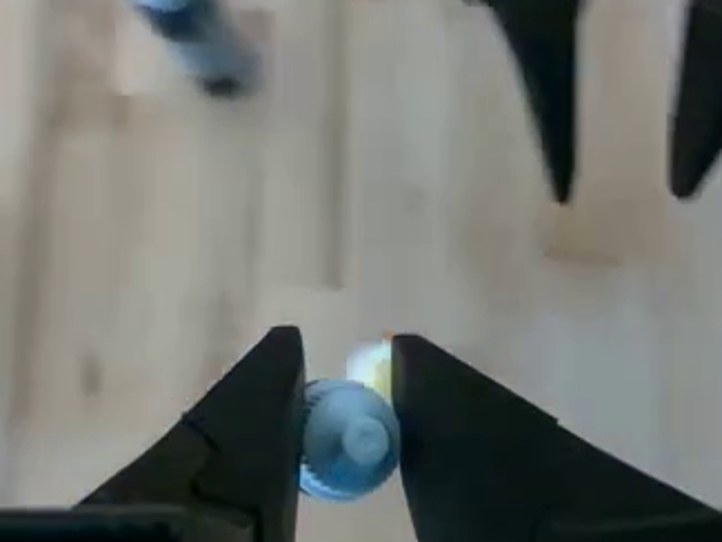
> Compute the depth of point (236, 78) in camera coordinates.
approx. 358 millimetres
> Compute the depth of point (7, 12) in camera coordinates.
approx. 406 millimetres
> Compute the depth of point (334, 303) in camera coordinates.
approx. 341 millimetres
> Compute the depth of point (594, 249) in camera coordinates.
approx. 329 millimetres
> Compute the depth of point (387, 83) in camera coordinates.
approx. 360 millimetres
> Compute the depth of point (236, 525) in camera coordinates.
approx. 53 millimetres
